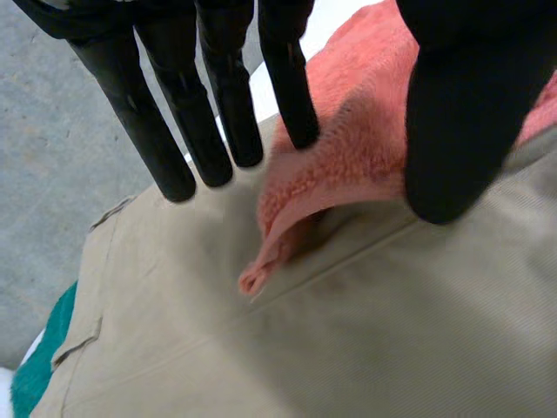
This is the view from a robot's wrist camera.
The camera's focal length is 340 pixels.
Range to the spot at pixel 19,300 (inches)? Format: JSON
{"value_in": 19.6}

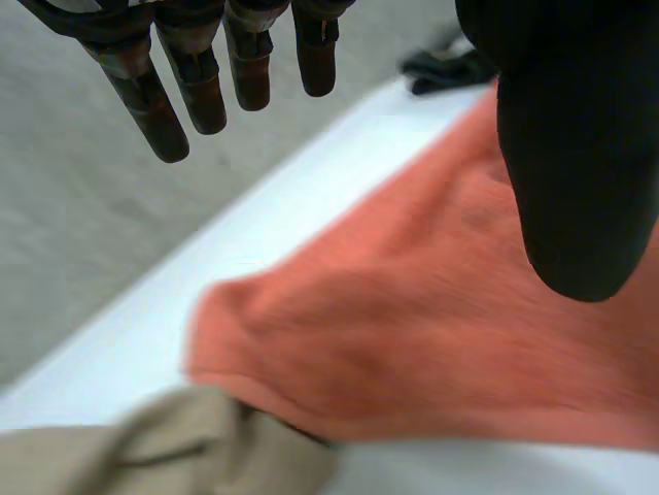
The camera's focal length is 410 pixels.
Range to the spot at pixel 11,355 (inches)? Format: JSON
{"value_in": 22.3}

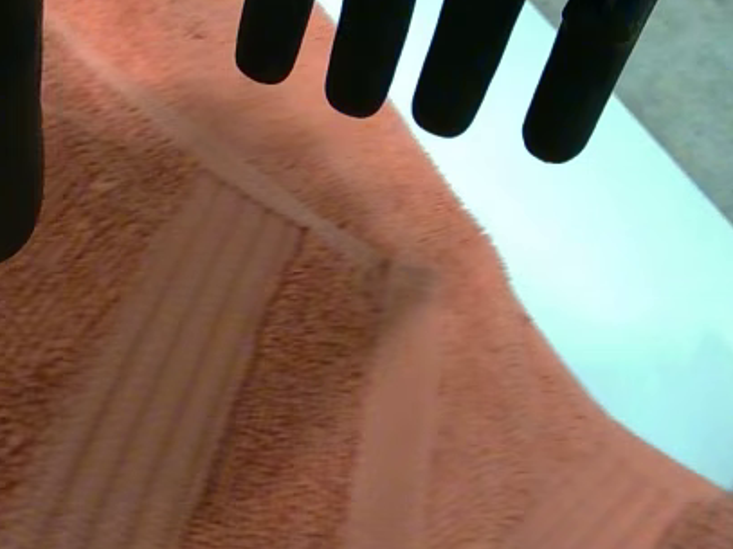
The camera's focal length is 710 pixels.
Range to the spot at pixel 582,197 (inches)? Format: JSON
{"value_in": 14.4}

